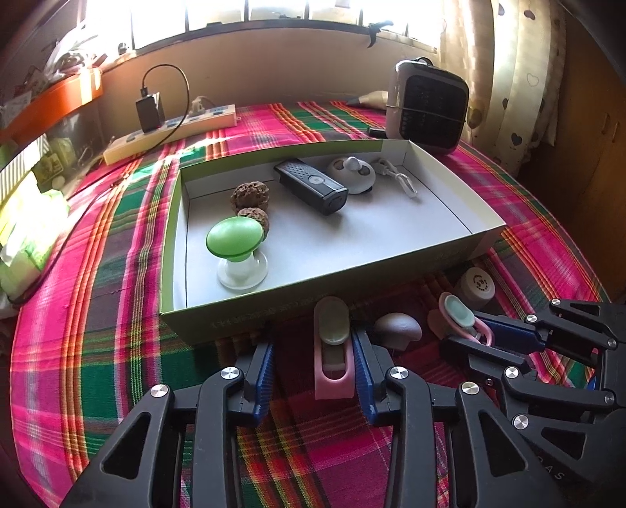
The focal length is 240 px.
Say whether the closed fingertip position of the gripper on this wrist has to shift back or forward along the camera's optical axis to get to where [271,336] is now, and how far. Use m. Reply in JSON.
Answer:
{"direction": "back", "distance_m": 0.020}

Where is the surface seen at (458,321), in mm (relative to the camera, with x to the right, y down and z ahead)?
(79, 30, 111)

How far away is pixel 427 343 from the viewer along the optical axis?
0.415 feet

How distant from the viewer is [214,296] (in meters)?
0.14

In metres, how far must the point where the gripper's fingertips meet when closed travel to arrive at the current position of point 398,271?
0.06

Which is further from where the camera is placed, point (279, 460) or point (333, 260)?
point (333, 260)

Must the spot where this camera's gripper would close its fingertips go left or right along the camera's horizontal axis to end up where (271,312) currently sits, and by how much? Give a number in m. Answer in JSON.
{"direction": "left", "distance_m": 0.020}

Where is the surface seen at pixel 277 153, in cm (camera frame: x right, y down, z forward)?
(-3.1, -10.1, 19.9)

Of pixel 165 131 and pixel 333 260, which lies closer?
pixel 333 260

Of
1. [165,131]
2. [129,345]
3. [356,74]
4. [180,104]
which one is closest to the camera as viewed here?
[129,345]

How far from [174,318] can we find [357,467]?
11.1 centimetres

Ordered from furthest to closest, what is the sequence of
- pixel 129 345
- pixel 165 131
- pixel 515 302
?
pixel 165 131 > pixel 515 302 > pixel 129 345

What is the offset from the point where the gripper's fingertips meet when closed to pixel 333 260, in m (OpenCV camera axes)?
(0.014, -0.039, 0.030)

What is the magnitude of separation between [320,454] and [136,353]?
12.0cm

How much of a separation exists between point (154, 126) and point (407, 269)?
43.9cm

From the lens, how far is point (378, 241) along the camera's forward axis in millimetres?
174

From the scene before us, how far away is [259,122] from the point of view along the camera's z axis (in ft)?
1.14

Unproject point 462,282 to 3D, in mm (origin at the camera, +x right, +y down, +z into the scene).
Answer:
(99, 11, 138)

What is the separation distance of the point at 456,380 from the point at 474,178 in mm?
286

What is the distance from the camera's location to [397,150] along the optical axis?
236 millimetres

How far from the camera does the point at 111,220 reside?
0.18 m

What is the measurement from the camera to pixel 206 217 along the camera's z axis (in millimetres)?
184

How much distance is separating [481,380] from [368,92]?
2.196 feet

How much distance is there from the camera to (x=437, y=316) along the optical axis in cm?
12.6

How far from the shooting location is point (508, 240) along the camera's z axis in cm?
19.1

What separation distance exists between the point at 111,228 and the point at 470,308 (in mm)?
317

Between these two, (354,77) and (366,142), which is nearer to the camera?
(366,142)
